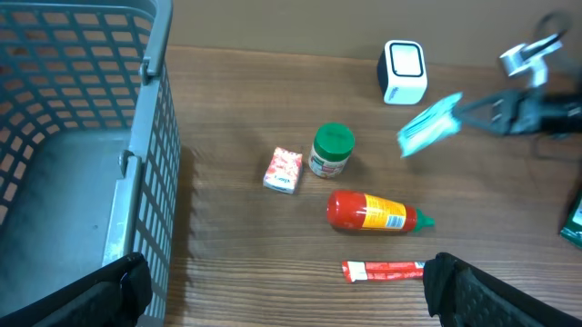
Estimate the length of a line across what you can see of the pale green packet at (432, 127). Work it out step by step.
Physical size: about 5.9 cm
Opposite edges: (424, 110), (439, 140)
Apparent size = sqrt((439 - 424)^2 + (140 - 110)^2) = 34 px
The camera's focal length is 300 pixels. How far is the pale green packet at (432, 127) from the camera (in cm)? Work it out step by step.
Distance = focal length * physical size / apparent size = 300 * 5.9 / 34 = 52.1 cm
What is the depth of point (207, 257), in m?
0.451
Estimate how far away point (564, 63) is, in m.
0.769
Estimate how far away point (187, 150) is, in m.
0.552
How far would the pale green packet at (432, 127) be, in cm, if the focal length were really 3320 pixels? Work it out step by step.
Distance = focal length * physical size / apparent size = 3320 * 5.9 / 34 = 576.1 cm
